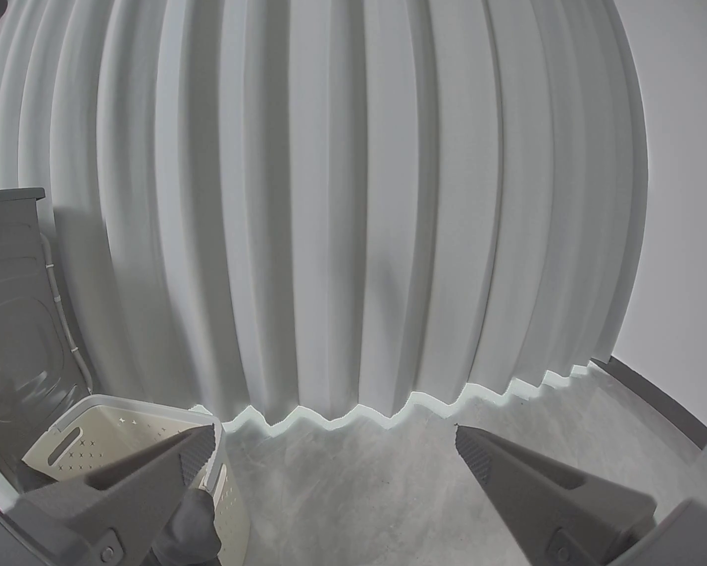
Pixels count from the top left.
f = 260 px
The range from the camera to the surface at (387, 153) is 643 mm.
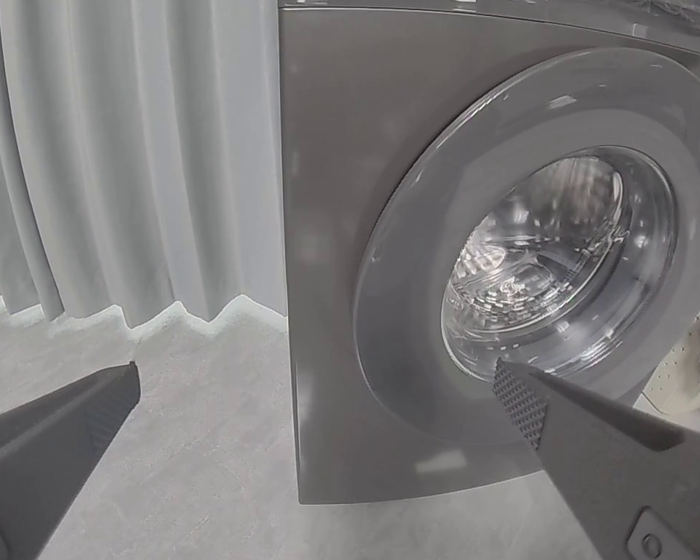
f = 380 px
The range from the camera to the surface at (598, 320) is 488 mm.
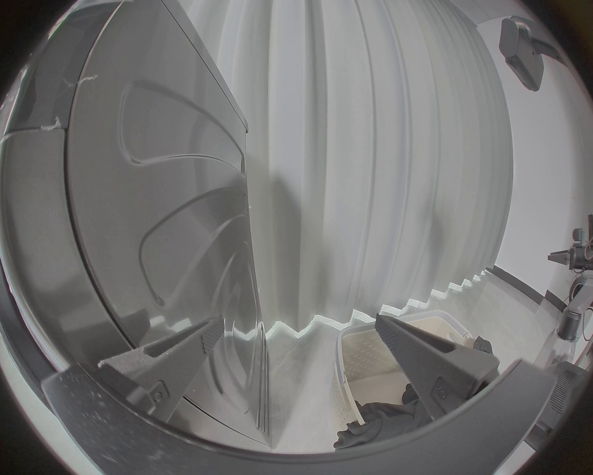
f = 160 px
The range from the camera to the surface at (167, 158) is 81 mm.
